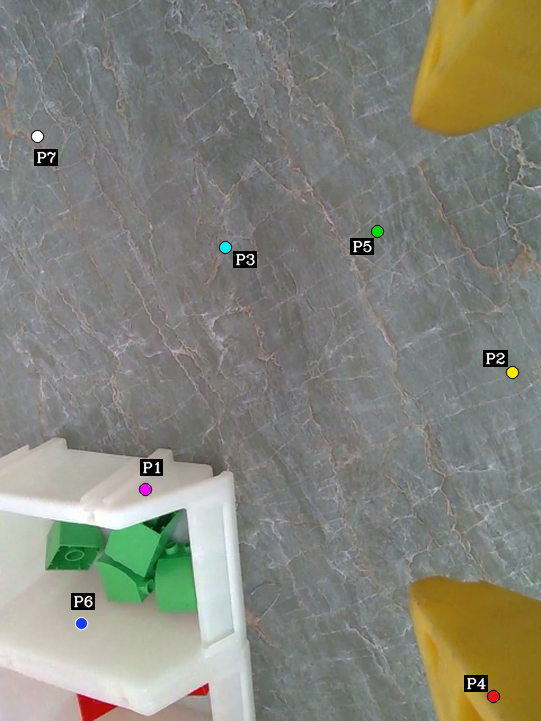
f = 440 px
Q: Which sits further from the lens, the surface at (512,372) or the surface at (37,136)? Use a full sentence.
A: When the surface at (37,136) and the surface at (512,372) are compared by camera distance, the farther is the surface at (37,136).
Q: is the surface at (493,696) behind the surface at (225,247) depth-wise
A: no
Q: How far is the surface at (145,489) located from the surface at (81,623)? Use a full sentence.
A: In the real scene, the surface at (145,489) and the surface at (81,623) are separated by 12cm, point to point.
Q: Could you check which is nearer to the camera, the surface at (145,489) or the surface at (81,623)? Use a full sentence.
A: Looking at the surface at (145,489) and the surface at (81,623), what sits nearer the lens is the surface at (145,489).
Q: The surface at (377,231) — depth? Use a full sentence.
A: The distance between the lens and the surface at (377,231) is 22cm.
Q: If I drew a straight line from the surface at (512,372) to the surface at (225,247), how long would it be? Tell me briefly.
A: Straight-line distance, the surface at (512,372) to the surface at (225,247): 16cm.
